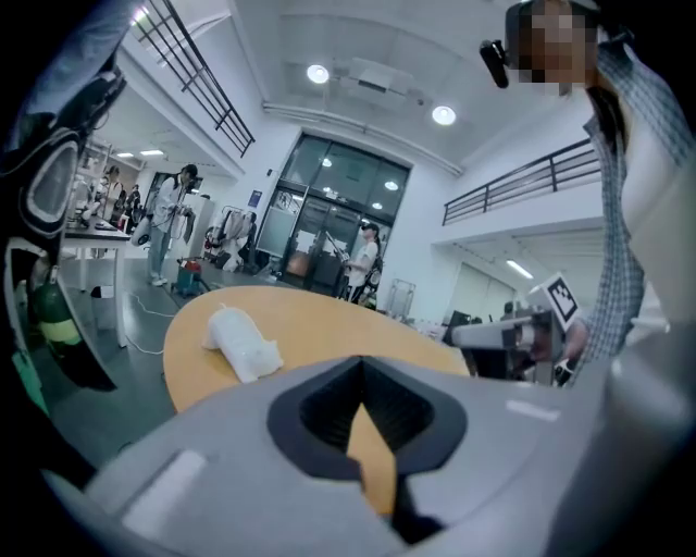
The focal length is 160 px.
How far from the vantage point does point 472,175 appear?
3.248m

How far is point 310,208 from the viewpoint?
13.176 feet

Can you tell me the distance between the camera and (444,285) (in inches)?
163.87

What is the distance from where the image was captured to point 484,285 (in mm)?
4212

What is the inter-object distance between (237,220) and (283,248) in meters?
1.282

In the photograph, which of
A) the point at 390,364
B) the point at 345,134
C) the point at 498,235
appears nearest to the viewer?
the point at 390,364

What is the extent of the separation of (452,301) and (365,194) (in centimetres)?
383.5

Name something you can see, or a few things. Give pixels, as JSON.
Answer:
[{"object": "hall", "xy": [360, 261]}]

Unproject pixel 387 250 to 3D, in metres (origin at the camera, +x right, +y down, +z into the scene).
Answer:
(0.902, -0.635, 4.010)

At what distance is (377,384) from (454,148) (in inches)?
209.33

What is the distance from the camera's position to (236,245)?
323.5 centimetres

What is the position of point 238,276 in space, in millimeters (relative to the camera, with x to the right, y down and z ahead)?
(-2251, 15, 2895)

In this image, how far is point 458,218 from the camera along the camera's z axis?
3.510m

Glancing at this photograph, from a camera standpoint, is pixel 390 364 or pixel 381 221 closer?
pixel 390 364

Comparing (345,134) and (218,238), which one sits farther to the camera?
(345,134)

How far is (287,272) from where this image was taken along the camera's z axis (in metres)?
3.871

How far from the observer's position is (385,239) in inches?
164.46

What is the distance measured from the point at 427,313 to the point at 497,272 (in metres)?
2.829
